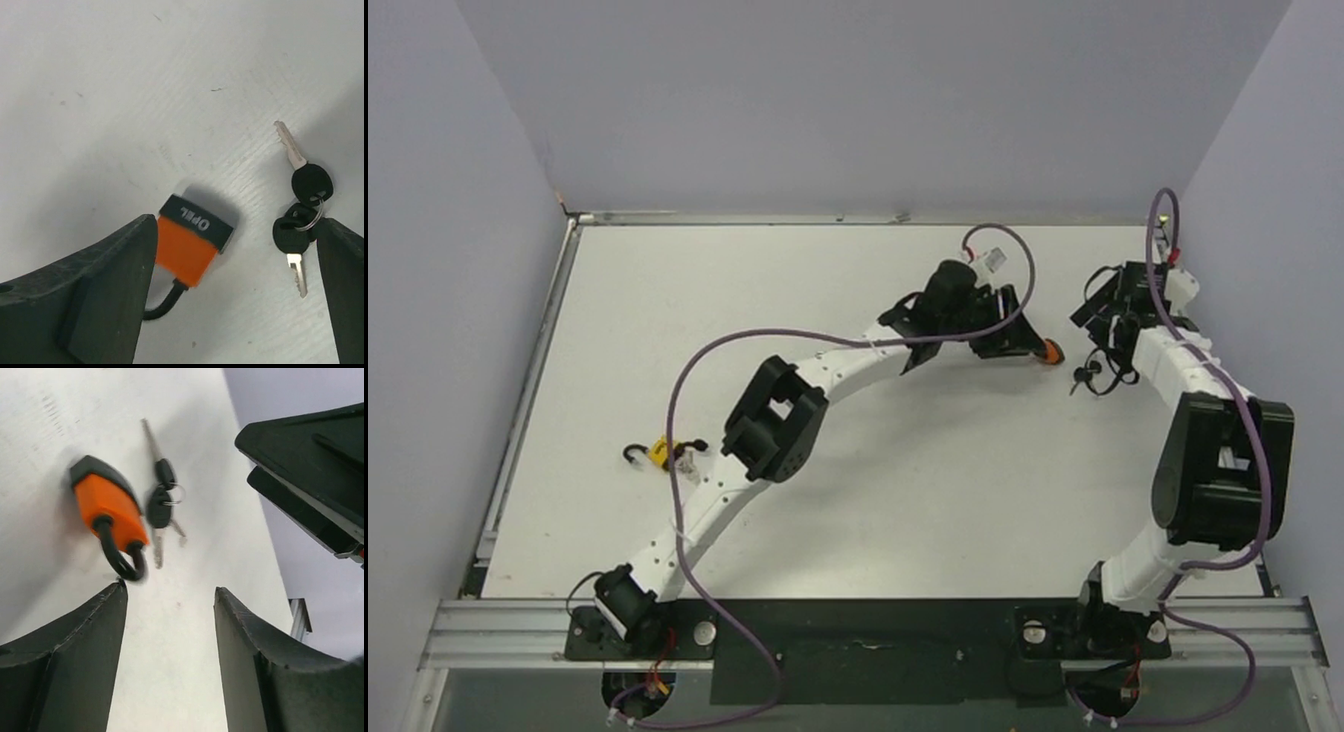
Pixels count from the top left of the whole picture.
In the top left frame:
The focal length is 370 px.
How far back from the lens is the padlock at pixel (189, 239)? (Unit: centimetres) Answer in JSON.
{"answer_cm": 22.4}

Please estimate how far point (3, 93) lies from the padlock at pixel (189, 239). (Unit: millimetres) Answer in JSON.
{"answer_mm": 194}

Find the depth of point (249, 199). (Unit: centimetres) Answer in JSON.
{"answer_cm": 22.8}

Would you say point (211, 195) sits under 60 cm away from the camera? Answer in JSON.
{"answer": true}

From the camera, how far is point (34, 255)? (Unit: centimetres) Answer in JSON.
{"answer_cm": 31.8}

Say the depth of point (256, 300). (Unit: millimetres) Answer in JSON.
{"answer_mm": 236}

